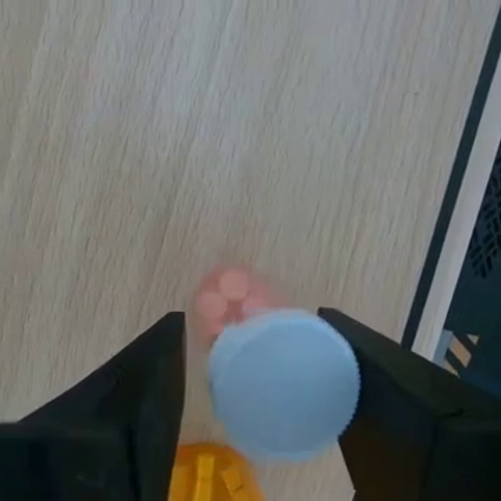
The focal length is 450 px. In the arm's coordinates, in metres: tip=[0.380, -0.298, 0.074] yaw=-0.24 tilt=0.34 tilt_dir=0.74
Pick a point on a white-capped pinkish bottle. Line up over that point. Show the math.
White-capped pinkish bottle: at (285, 386)
Spot straight below the gripper: (251, 329)
Error right in the image ≈ -0.003 m
Error up in the image ≈ -0.002 m
Image right, in the arm's axes = (cos(yaw), sin(yaw)) = (cos(-0.24), sin(-0.24)) = (0.971, -0.238)
Image up, in the arm's axes = (-sin(yaw), cos(yaw)) = (0.238, 0.971)
Move = error right × image right + error up × image up = -0.003 × (0.971, -0.238) + (-0.002) × (0.238, 0.971) = (-0.003, -0.001) m
Goal = tip + move = (0.380, -0.298) + (-0.003, -0.001) = (0.377, -0.299) m
Length of the move = √((-0.003)² + (-0.001)²) = 0.003 m
Already lined up (within 0.02 m)? 0.003 < 0.02, so yes
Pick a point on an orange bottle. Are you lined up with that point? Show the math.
Orange bottle: at (209, 475)
Spot straight below the gripper: (251, 329)
Error right in the image ≈ -0.007 m
Error up in the image ≈ -0.049 m
Image right, in the arm's axes = (cos(yaw), sin(yaw)) = (cos(-0.24), sin(-0.24)) = (0.971, -0.238)
Image up, in the arm's axes = (-sin(yaw), cos(yaw)) = (0.238, 0.971)
Move = error right × image right + error up × image up = -0.007 × (0.971, -0.238) + (-0.049) × (0.238, 0.971) = (-0.018, -0.046) m
Goal = tip + move = (0.380, -0.298) + (-0.018, -0.046) = (0.362, -0.344) m
Length of the move = √((-0.018)² + (-0.046)²) = 0.049 m
Lined up (within 0.02 m)? 0.049 ≥ 0.02, so no
